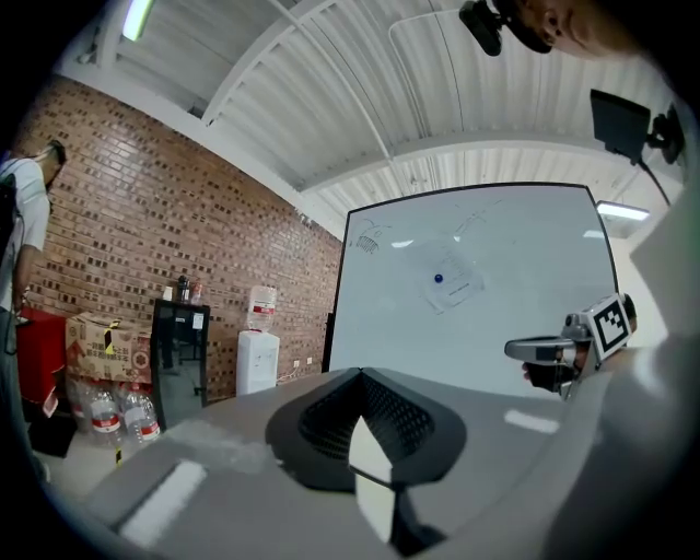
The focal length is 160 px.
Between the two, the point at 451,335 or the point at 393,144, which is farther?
the point at 393,144

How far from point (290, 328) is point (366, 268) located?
1.62 metres

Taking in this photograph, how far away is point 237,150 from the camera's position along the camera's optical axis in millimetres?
1180

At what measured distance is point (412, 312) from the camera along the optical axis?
0.56 meters

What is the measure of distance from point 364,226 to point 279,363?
1892mm

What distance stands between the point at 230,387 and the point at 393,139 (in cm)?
288.3

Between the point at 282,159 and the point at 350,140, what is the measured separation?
0.81 metres

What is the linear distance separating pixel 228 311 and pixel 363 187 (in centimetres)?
213.5

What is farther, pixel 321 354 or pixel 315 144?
pixel 321 354

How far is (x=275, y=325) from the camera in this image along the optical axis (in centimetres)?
175.4

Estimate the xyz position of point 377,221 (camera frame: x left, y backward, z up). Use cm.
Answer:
(-11.3, -72.2, 27.9)

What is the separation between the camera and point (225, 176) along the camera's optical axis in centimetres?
115.6

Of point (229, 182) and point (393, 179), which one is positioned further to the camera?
point (393, 179)

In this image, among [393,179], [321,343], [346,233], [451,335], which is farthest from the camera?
[321,343]

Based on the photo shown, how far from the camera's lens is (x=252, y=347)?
3.872ft

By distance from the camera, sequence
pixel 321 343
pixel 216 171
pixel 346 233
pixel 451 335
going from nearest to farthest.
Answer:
pixel 451 335
pixel 346 233
pixel 216 171
pixel 321 343

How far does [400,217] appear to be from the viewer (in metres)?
0.66

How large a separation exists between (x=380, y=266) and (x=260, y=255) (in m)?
1.42

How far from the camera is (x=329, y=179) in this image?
5.481 feet

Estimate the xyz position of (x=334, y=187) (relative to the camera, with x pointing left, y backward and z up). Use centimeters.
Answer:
(25.9, -207.2, 130.4)

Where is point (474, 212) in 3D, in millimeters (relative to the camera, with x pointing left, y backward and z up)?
(-440, -497, 255)

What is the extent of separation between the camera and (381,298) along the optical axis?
25.22 inches

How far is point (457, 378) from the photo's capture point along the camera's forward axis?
1.409 feet
